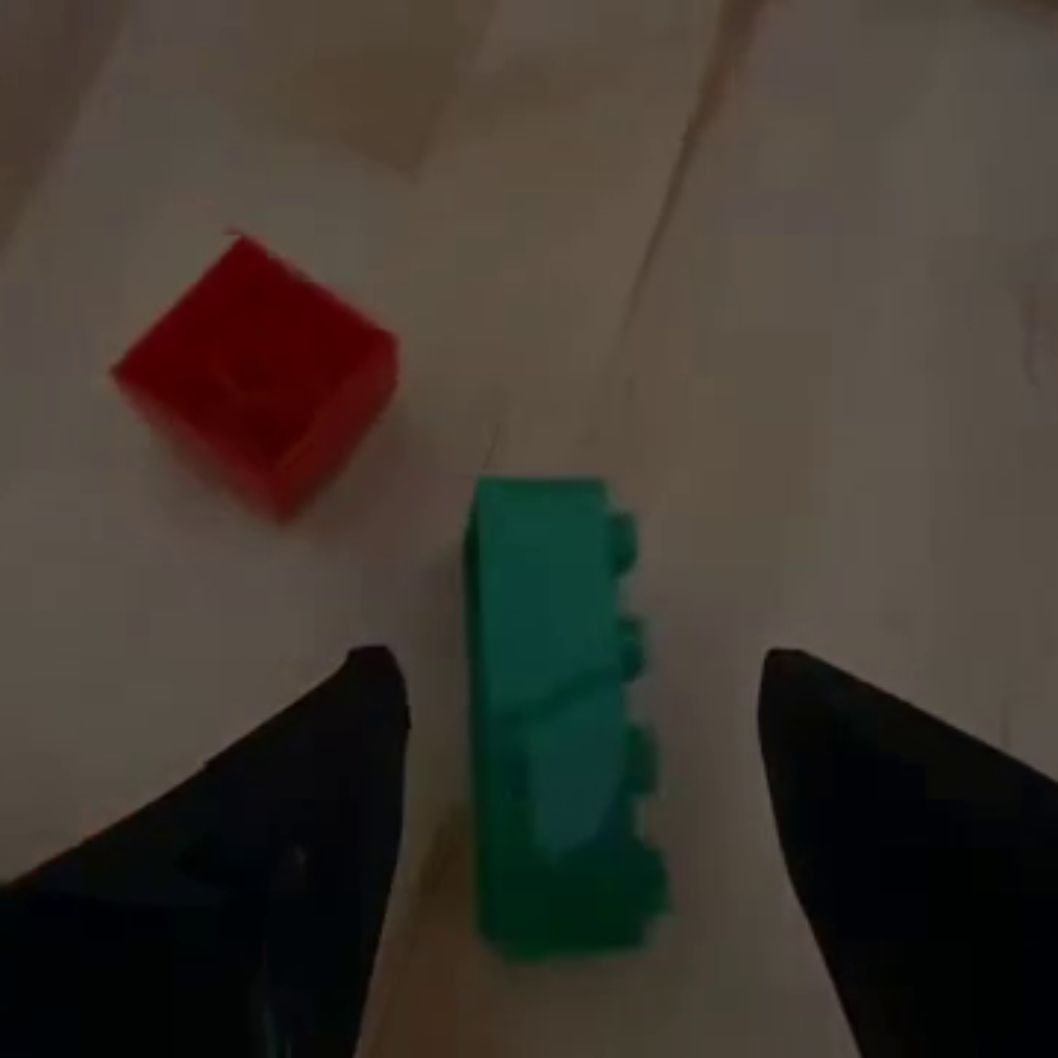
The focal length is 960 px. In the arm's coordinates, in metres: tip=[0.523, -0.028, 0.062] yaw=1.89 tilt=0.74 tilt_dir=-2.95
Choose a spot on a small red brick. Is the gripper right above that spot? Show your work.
Small red brick: pixel (257, 368)
Spot straight below the gripper: (568, 733)
Error right in the image ~ -0.047 m
Error up in the image ~ 0.058 m
Image right, in the arm's axes = (cos(yaw), sin(yaw)) = (cos(1.89), sin(1.89)) = (-0.314, 0.949)
Image up, in the arm's axes = (-sin(yaw), cos(yaw)) = (-0.949, -0.314)
Move = error right * image right + error up * image up = -0.047 * (-0.314, 0.949) + 0.058 * (-0.949, -0.314) = (-0.040, -0.063) m
Goal = tip + move = (0.523, -0.028) + (-0.040, -0.063) = (0.483, -0.091) m
Length of the move = sqrt((-0.040)**2 + (-0.063)**2) = 0.075 m
Lined up (within 0.02 m)? 0.075 >= 0.02, so no
